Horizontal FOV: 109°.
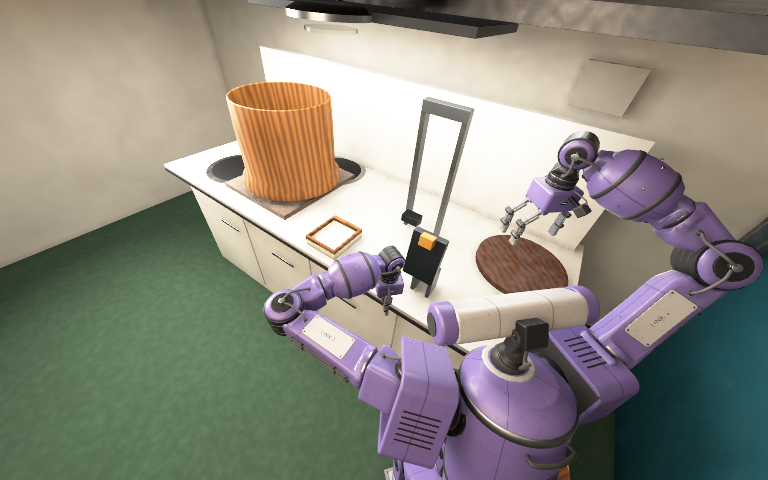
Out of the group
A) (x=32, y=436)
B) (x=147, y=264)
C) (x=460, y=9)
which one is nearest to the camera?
(x=460, y=9)

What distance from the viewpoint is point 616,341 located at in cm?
59.1

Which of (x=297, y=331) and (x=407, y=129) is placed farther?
(x=407, y=129)

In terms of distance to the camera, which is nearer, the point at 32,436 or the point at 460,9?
the point at 460,9

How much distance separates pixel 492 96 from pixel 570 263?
1.062 metres

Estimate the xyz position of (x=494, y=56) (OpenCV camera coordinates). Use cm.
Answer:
(62.1, -103.2, 154.0)

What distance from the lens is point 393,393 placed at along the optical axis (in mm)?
553

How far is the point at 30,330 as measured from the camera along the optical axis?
189.7 centimetres

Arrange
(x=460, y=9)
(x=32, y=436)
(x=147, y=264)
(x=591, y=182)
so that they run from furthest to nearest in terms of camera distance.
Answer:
(x=147, y=264) > (x=32, y=436) > (x=460, y=9) > (x=591, y=182)

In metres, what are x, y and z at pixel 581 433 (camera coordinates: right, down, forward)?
(1.216, 1.191, 1.686)

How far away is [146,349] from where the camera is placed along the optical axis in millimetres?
1861

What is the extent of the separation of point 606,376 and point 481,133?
4.074 feet

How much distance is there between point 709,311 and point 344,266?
201.3 centimetres

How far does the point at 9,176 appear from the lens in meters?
2.091

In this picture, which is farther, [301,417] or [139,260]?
[139,260]

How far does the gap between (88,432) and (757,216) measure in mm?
3599

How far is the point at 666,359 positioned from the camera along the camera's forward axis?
159.3 centimetres

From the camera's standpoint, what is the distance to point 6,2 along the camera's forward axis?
1.781 meters

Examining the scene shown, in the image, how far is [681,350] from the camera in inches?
59.88

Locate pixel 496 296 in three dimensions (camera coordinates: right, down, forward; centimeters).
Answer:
(22.3, 11.2, 54.3)

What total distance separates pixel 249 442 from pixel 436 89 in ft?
7.220

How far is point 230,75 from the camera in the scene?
292.4 centimetres

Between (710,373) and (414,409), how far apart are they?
1.719 meters
